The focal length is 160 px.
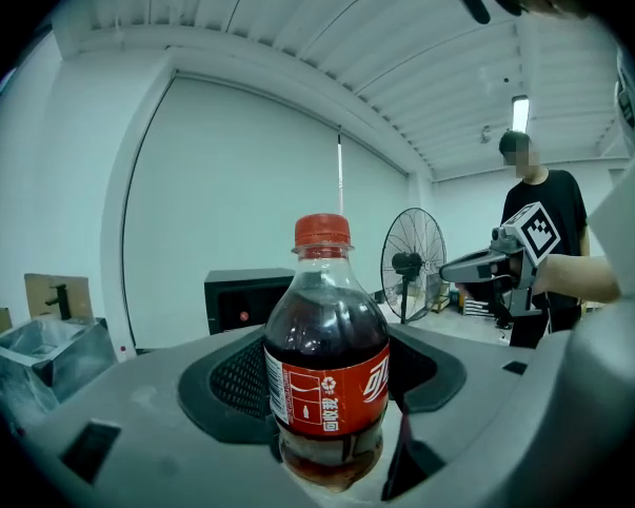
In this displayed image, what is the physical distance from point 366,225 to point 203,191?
5.278 ft

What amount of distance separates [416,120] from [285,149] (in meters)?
1.830

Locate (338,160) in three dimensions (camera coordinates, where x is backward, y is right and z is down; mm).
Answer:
(-1514, 218, -983)

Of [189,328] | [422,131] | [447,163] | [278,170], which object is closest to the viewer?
[189,328]

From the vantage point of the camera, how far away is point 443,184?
2.654 meters

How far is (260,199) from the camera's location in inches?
42.96

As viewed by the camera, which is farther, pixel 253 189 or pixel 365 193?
pixel 365 193

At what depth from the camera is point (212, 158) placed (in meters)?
0.866

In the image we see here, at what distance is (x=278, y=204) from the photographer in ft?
3.845

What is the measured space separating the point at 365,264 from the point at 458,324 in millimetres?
1795

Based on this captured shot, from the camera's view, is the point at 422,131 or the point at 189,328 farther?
the point at 422,131

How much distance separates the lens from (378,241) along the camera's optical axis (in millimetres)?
1930

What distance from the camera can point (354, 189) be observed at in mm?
1652

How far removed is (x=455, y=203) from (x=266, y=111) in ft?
11.685

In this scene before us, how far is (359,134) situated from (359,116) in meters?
0.252

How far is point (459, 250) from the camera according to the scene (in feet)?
8.200

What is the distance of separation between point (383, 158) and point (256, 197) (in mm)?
1947

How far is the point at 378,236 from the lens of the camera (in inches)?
76.17

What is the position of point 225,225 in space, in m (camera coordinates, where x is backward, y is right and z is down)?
(-0.962, -0.606, -0.188)

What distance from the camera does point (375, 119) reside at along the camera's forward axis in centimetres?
149.7

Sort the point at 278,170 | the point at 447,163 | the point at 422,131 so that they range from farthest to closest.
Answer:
the point at 447,163
the point at 422,131
the point at 278,170

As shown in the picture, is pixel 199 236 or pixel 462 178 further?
pixel 462 178

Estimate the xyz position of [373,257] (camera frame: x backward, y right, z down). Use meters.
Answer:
(-1.879, 0.682, 0.048)
